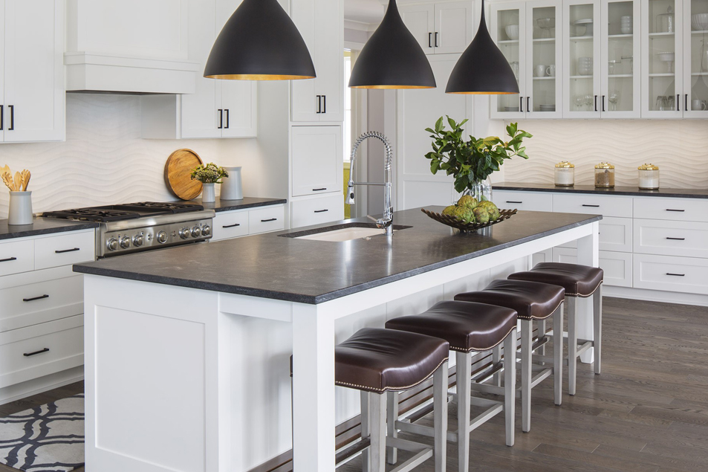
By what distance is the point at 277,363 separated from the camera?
3.05 m

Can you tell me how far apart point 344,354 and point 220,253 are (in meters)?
0.86

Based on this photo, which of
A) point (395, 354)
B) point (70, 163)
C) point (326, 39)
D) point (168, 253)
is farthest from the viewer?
point (326, 39)

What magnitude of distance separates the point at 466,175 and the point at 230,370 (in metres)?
1.92

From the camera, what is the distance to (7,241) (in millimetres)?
4168

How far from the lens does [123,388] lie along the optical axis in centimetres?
304

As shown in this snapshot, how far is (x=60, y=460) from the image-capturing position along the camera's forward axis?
346 cm

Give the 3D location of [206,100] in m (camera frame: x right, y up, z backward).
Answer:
(-1.02, 0.94, -5.68)

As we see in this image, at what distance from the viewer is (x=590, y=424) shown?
12.6 ft

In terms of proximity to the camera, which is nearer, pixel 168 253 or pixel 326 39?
pixel 168 253

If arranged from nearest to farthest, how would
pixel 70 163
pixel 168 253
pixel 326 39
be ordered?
pixel 168 253
pixel 70 163
pixel 326 39

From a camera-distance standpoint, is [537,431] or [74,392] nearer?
[537,431]

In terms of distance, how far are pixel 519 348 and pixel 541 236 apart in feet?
1.94

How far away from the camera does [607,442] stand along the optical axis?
3593 mm

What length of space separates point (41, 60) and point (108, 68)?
1.21 ft

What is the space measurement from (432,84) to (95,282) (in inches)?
75.7

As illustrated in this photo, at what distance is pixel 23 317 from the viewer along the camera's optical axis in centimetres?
427

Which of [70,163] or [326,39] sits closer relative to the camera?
[70,163]

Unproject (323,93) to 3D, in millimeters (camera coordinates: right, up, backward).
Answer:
(-231, 1092, -6223)

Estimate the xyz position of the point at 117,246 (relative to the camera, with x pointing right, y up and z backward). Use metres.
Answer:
(-1.35, -0.06, -4.68)

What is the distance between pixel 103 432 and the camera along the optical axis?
3.13 metres

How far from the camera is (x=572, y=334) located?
14.0 ft

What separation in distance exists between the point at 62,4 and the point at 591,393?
144 inches
